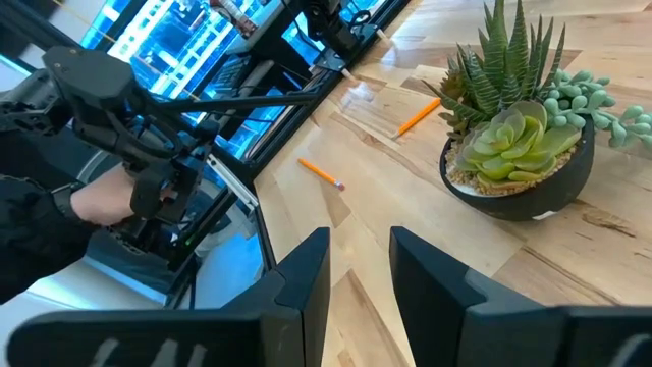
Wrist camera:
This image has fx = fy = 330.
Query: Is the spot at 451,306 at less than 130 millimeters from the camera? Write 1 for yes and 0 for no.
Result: 1
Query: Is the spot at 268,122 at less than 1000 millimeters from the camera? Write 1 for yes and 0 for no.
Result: 1
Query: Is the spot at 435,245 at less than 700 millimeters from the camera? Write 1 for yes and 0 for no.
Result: 1
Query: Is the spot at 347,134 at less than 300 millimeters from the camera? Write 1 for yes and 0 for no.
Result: 0
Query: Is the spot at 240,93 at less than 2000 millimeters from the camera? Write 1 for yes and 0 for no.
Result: 1
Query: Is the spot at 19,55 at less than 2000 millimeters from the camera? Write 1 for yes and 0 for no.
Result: 0
